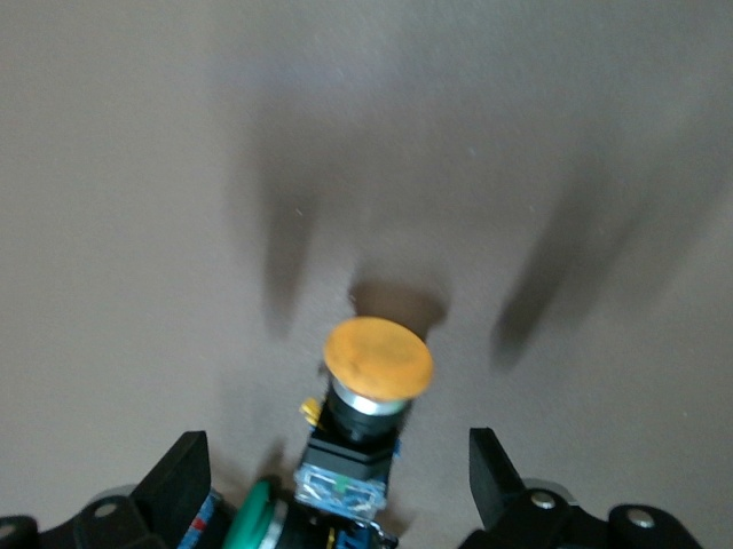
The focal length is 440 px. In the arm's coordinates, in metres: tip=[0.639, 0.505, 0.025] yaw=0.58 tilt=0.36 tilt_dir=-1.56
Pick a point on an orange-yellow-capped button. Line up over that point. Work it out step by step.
Orange-yellow-capped button: pixel (372, 353)
Spot straight below the gripper: (340, 437)
Gap right in the picture ≈ 0.012 m
Gap up in the picture ≈ 0.034 m
Picture right, in the arm's axes = (cos(yaw), sin(yaw)) = (cos(0.58), sin(0.58)) = (0.836, 0.548)
Picture up, in the arm's axes = (-sin(yaw), cos(yaw)) = (-0.548, 0.836)
Move = gap right · picture right + gap up · picture up = 0.012 · (0.836, 0.548) + 0.034 · (-0.548, 0.836) = (-0.009, 0.035) m
Target = tip + move = (0.639, 0.505) + (-0.009, 0.035) = (0.630, 0.540) m
Distance to move = √((-0.009)² + 0.035²) = 0.036 m
Already lined up (within 0.02 m)? 0.036 ≥ 0.02, so no
